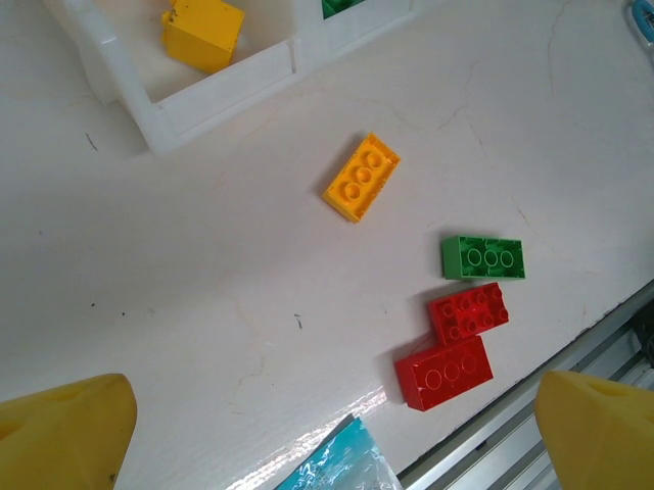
1. If the image is split into two equal columns numbered 0 and 1 from the right, which holds the green brick at <471, 257>, column 0 or column 1?
column 0
2. On the horizontal interval spanning the centers of the green brick at <471, 257> and the yellow brick at <355, 188>, which end, right or left, is the yellow brick at <355, 188> at?
left
3. Would tapping the red lego at <434, 375> from the right move it closer to the middle of the image?
yes
